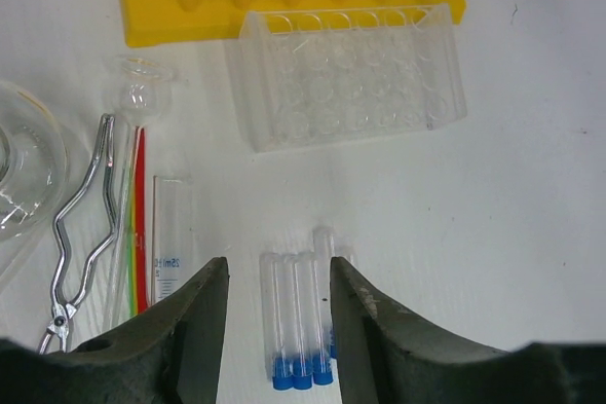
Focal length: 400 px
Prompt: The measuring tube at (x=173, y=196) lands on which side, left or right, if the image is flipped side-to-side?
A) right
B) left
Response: A

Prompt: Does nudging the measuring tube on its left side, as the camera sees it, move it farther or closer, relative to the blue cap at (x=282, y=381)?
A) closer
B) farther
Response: A

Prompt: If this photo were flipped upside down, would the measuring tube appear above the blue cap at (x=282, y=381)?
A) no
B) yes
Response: A

